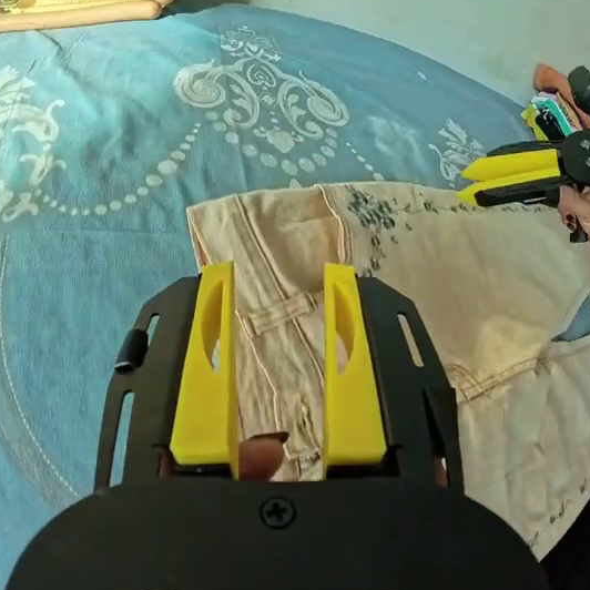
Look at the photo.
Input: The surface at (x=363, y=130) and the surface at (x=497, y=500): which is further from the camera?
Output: the surface at (x=363, y=130)
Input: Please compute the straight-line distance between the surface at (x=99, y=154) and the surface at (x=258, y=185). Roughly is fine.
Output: 206 mm
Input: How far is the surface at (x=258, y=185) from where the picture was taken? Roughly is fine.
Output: 371 mm
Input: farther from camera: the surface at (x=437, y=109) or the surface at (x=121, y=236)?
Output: the surface at (x=437, y=109)
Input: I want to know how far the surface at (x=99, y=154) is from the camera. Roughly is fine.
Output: 312 mm
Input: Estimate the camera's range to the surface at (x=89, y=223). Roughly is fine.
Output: 283 mm
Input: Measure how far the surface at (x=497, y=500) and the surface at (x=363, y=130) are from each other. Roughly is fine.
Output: 603 mm
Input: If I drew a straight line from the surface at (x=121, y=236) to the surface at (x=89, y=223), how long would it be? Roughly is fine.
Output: 41 mm
